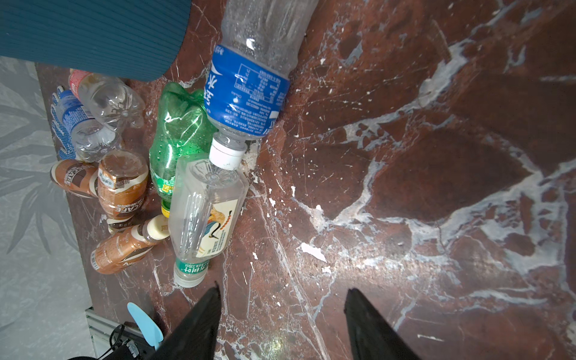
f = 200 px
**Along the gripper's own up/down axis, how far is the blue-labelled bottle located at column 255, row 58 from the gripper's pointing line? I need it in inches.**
Just 4 inches up.

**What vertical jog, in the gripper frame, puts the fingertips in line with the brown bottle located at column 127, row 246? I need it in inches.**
Go 5 inches down.

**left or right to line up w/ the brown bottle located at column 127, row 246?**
The brown bottle located at column 127, row 246? left.

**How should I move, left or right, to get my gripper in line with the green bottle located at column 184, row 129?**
Hmm, left.

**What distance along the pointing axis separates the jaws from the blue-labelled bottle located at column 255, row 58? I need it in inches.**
The blue-labelled bottle located at column 255, row 58 is 4 inches ahead.

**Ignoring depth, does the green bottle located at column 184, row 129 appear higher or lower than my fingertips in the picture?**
The green bottle located at column 184, row 129 is higher in the picture.

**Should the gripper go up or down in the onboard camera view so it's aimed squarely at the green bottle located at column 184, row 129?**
Needs to go up.

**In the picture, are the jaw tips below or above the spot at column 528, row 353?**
In the picture, the jaw tips are above the spot at column 528, row 353.

